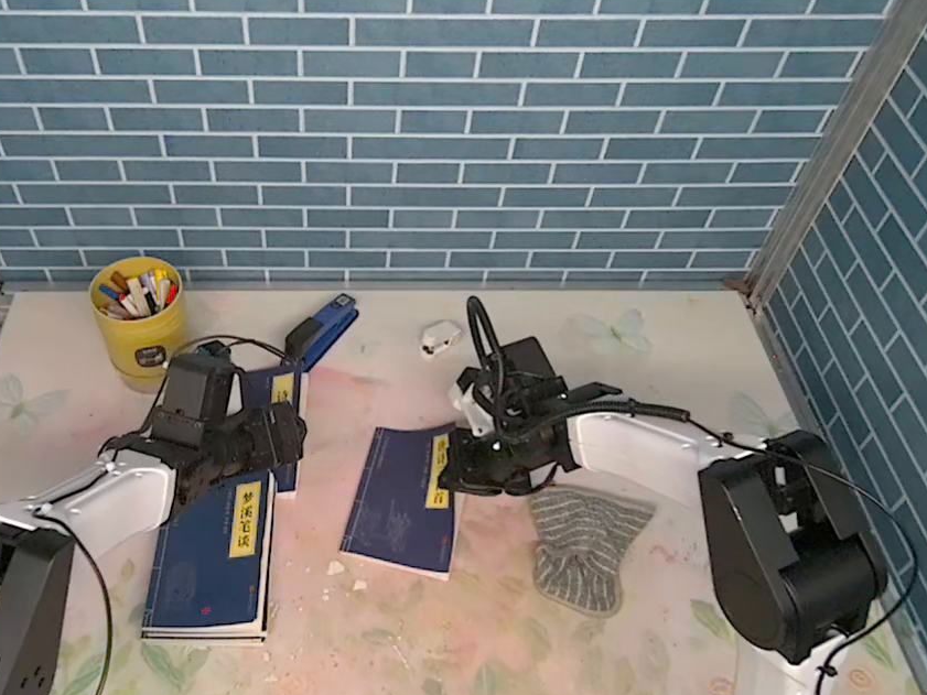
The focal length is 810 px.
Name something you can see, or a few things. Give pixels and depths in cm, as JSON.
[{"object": "blue black stapler", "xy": [311, 338], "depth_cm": 112.2}]
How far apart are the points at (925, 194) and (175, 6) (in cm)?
88.7
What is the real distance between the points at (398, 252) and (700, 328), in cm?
46.4
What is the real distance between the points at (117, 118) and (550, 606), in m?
0.802
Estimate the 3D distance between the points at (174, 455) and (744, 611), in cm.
45.3
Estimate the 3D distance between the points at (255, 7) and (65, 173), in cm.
36.3
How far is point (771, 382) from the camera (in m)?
1.139
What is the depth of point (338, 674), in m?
0.870
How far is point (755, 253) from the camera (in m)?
1.244
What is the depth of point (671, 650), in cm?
88.9
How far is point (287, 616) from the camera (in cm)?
90.8
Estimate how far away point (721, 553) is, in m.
0.548
